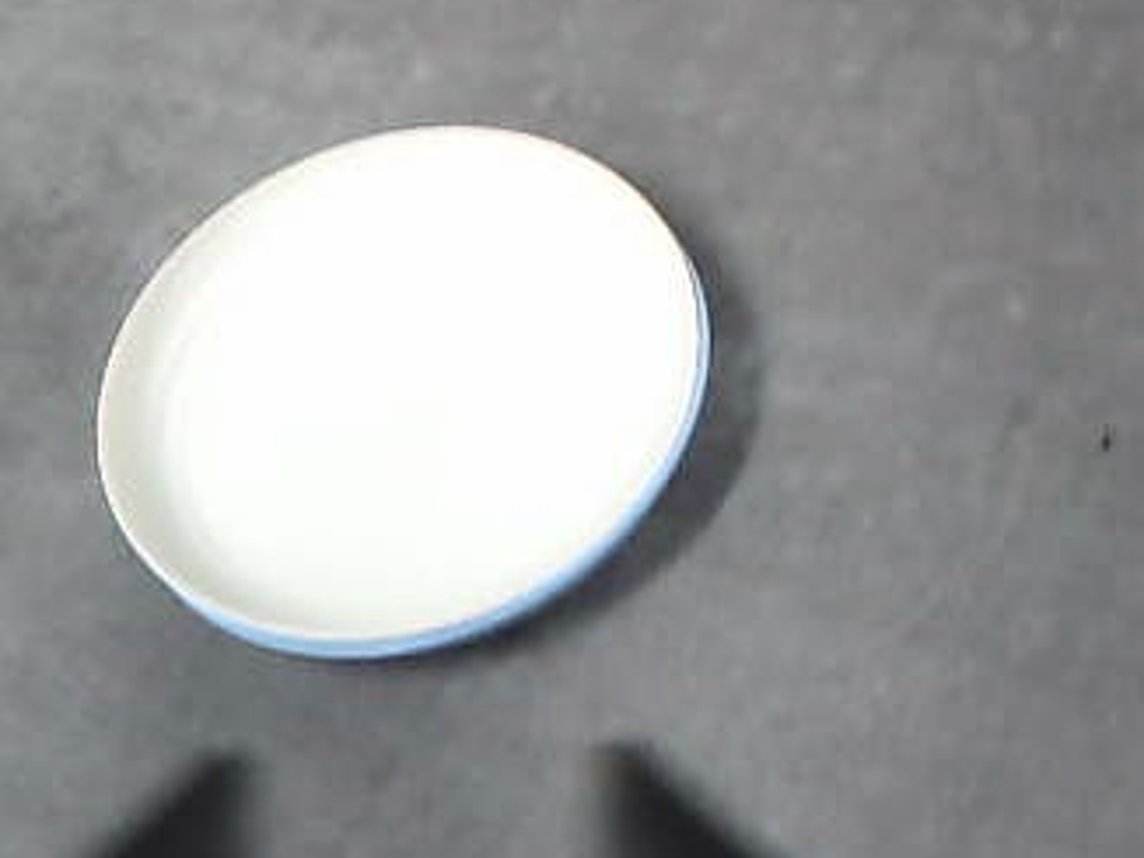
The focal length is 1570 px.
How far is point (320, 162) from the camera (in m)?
0.590
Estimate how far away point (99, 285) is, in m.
0.634
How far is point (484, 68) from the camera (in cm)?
63.3
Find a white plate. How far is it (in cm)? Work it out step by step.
Pixel: (400, 390)
Endpoints: (146, 564), (664, 218)
Size in the image = √((664 - 146)² + (564 - 218)²) = 623 px
Actual size ≈ 20.1 cm
Depth = focal length × actual size / size in the image = 1570 × 20.1 / 623 = 50.7 cm
